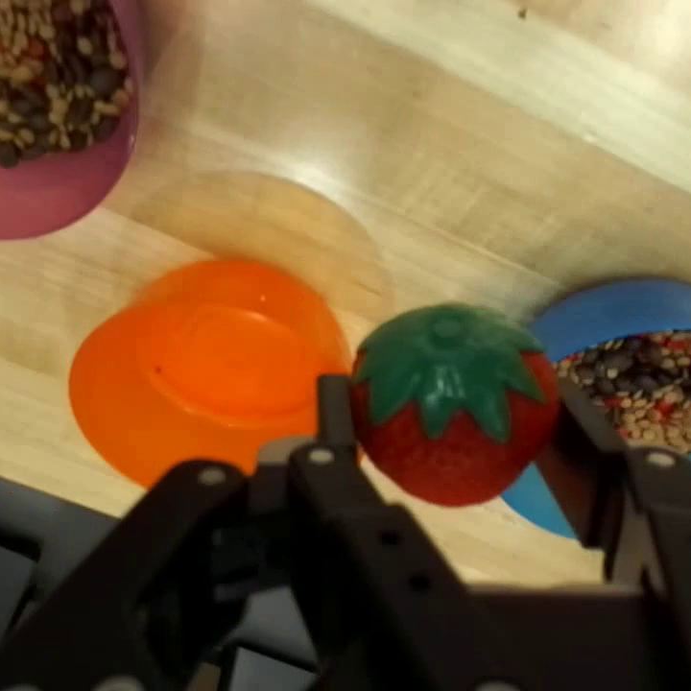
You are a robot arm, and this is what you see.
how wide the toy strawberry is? 4.3 cm
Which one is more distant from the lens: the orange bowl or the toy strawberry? the orange bowl
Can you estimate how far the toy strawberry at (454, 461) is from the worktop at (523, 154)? 14.8 cm
